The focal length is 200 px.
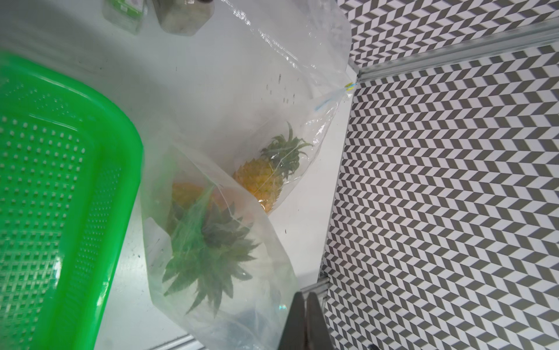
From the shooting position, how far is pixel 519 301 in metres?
0.426

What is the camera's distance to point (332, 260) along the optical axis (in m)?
0.777

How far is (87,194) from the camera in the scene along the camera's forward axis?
266 millimetres

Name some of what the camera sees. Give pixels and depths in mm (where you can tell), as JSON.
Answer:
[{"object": "smaller pineapple", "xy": [262, 178], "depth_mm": 364}, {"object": "zip-top bag", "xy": [265, 242]}]

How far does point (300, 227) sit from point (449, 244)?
0.407m

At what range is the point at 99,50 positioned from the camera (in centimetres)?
25.6

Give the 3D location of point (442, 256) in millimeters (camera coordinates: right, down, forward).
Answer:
(404, 180, 530)

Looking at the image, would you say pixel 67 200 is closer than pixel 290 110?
Yes

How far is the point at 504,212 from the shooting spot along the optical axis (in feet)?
1.479

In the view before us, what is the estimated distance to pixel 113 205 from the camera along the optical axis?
0.740 feet

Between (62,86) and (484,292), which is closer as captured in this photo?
(62,86)

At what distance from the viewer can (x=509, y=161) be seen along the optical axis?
449 mm

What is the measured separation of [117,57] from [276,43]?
294 millimetres

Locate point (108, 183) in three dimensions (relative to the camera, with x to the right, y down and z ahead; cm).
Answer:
(-23.3, -0.3, 24.4)

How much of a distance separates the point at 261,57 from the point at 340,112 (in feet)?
1.113

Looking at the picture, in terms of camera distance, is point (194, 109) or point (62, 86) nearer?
point (62, 86)

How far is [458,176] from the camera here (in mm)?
514

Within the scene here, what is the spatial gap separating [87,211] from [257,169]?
0.805 feet
